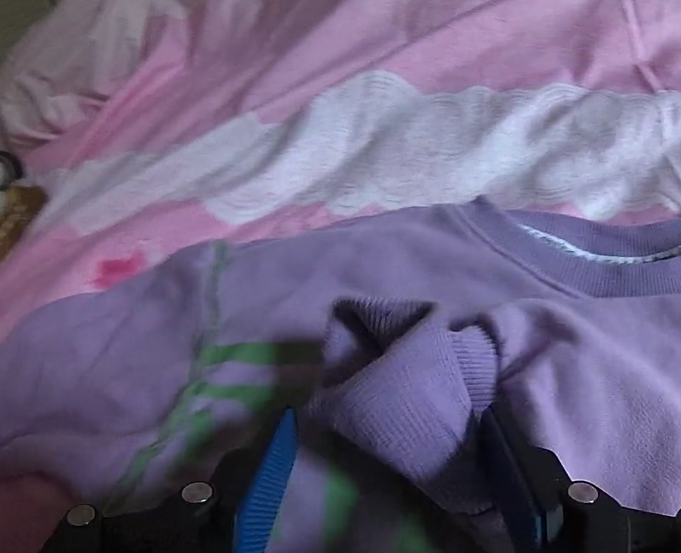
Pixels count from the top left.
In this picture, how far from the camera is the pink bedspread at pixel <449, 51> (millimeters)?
The pink bedspread at pixel <449, 51> sits about 292 millimetres away.

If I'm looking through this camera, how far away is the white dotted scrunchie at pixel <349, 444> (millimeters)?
There isn't a white dotted scrunchie in this view.

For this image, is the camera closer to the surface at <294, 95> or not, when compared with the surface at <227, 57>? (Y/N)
Y.

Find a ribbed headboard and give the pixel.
There isn't a ribbed headboard in this view.

